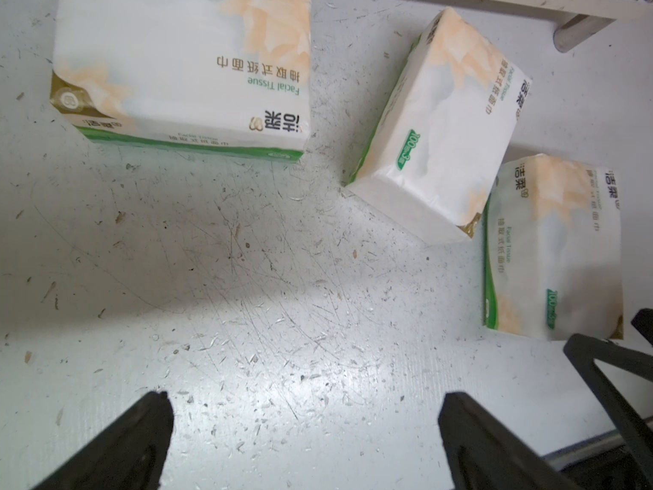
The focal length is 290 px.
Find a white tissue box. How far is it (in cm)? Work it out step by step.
Pixel: (554, 208)
Opposite edges: (553, 157), (553, 339)
Apparent span = 339 - 157 = 182 px
True span ~ 12.9 cm
Depth = focal length * true span / apparent span = 290 * 12.9 / 182 = 20.6 cm
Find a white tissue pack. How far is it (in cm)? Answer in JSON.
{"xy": [181, 68], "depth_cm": 15.2}
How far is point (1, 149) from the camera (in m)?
0.175
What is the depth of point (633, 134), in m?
0.325
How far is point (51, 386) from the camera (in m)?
0.174
